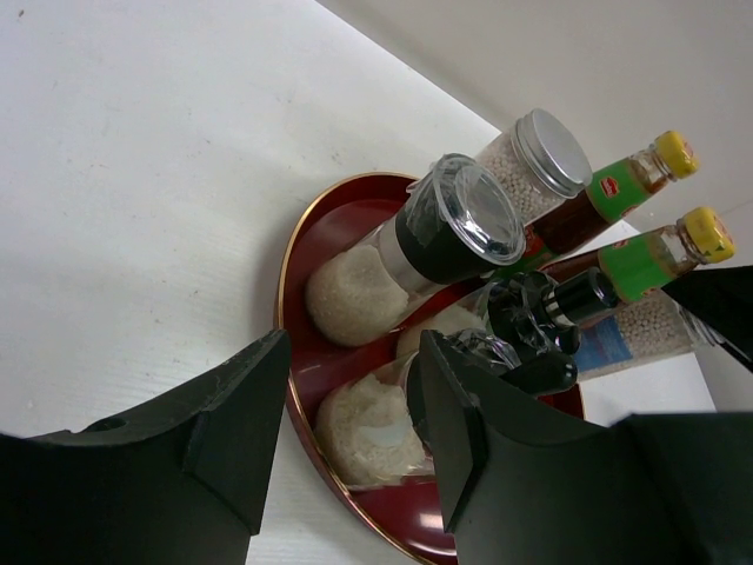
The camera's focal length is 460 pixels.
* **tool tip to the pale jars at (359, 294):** 11.9 cm
